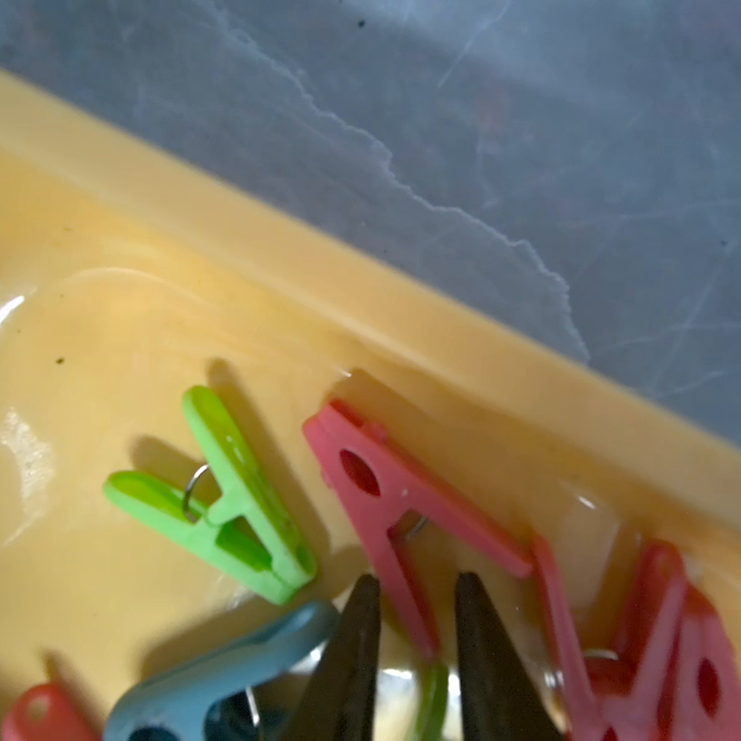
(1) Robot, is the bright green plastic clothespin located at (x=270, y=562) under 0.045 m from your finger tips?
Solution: yes
